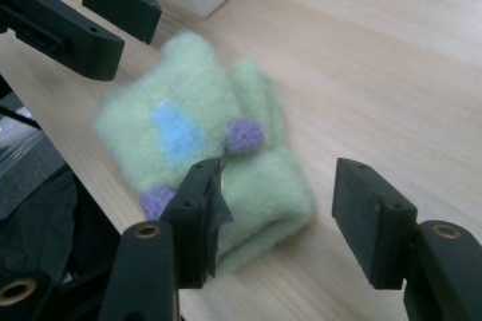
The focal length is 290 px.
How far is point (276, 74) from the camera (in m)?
0.183
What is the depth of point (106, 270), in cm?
6.6
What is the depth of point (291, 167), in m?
0.141
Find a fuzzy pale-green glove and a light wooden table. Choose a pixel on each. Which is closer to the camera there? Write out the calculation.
Fuzzy pale-green glove: at (212, 142), depth ≈ 12.6 cm
Light wooden table: at (425, 80), depth ≈ 15.4 cm
Depths: 12.6 < 15.4
Closer to the camera: fuzzy pale-green glove
